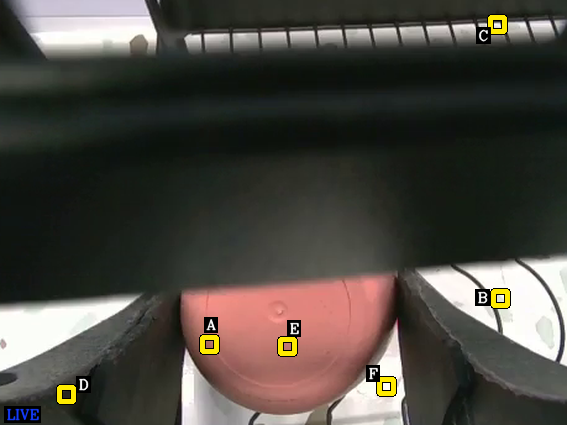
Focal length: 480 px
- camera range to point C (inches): 13
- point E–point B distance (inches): 7
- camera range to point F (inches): 10
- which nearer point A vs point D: point D
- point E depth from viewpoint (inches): 5
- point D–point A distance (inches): 2
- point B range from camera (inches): 10
